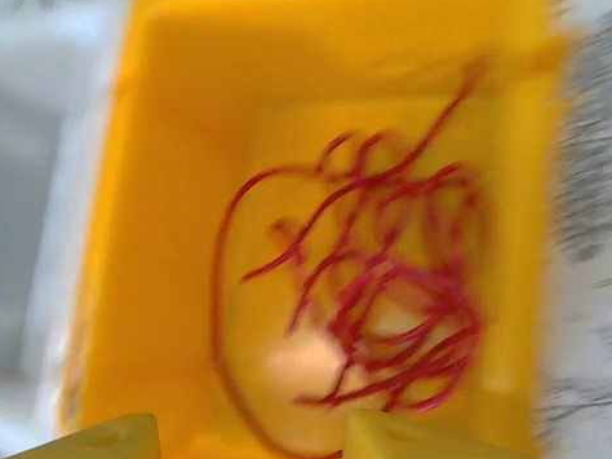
[request] Determine the vertical component, in the gripper camera image, of the yellow plastic bin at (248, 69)'s offset from the gripper's pointing line. Answer in mm.
[reply] 52 mm up
[request] What is the forward (approach-axis) distance from the jaw tips to the yellow plastic bin (mm)?
[reply] 115 mm
